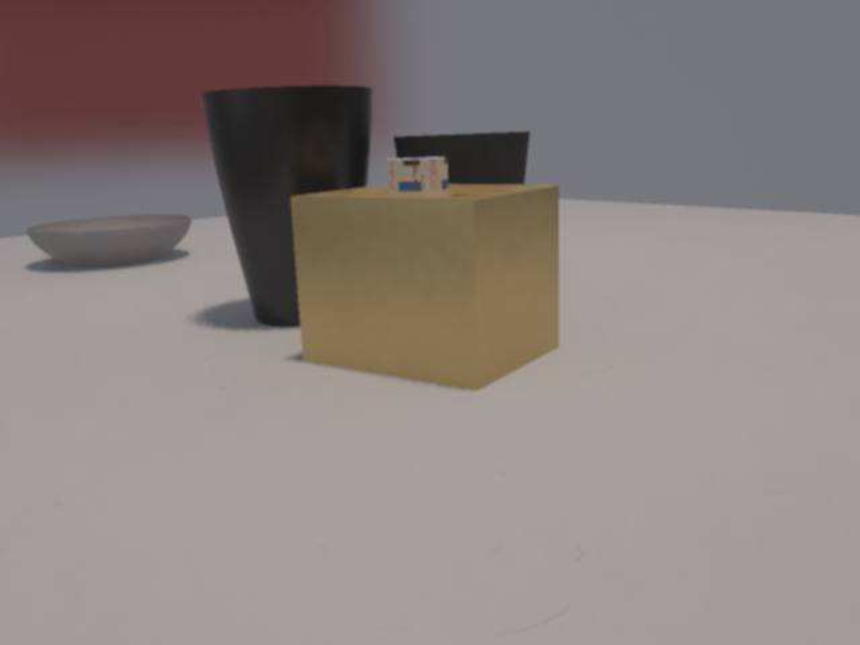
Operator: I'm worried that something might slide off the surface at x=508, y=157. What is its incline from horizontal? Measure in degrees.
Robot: 83
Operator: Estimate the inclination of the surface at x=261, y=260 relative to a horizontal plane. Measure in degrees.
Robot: 80
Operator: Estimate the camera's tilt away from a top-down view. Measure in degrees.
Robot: 77
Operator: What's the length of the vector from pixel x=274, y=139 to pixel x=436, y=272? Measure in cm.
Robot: 12
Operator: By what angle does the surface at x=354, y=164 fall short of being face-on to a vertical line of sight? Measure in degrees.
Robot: 82
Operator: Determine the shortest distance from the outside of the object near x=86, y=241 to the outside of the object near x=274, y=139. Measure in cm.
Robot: 20
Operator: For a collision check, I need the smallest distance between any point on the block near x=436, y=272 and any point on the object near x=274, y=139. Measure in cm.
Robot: 2
